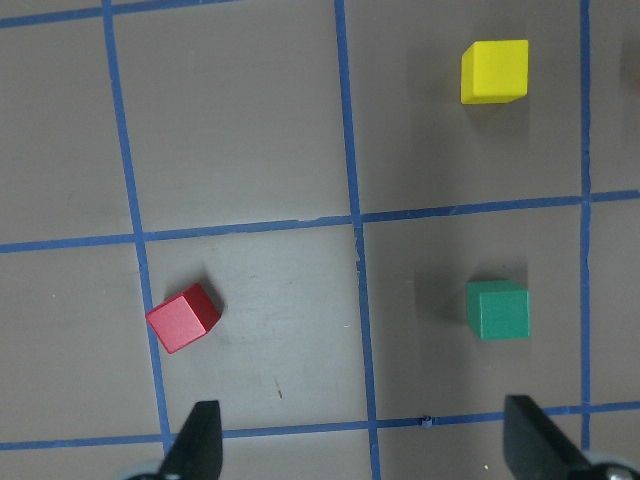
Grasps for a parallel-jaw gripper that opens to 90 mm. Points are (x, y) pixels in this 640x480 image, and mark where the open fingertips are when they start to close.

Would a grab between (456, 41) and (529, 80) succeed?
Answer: Yes

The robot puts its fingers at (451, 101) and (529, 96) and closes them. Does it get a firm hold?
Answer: Yes

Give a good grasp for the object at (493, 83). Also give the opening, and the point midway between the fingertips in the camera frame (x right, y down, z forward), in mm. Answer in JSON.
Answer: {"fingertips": [[449, 55], [528, 96]], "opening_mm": 88, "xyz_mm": [162, -160, 453]}

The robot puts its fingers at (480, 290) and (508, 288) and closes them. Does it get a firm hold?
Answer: No

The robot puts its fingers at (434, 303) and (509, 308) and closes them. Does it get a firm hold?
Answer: No

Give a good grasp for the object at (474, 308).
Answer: [[456, 301], [532, 305]]

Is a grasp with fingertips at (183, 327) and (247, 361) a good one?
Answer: No

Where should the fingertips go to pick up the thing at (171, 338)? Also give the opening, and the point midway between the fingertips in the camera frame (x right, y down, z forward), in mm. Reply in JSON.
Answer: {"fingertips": [[153, 297], [219, 330]], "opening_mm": 79, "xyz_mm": [-150, 82, 503]}

